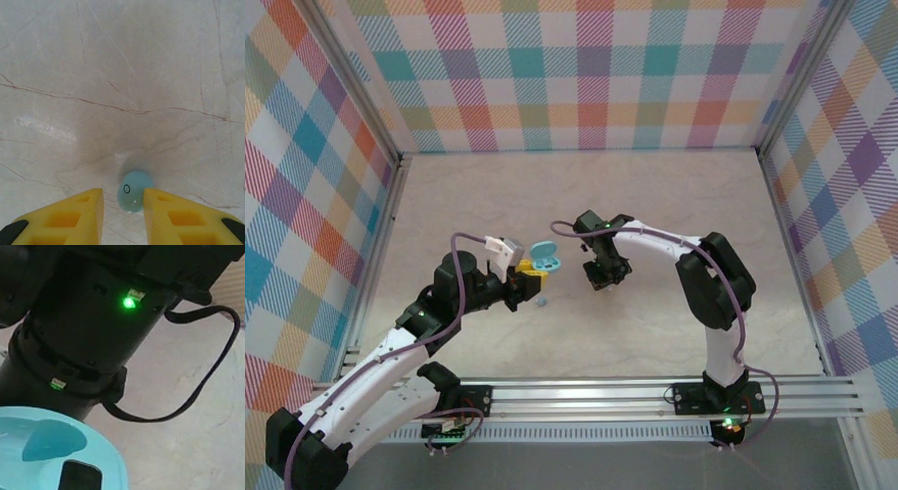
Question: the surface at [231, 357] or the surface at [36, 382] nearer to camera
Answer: the surface at [36, 382]

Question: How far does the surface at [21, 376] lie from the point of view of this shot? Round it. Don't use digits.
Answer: nine inches

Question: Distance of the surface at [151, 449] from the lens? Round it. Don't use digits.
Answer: eighteen inches

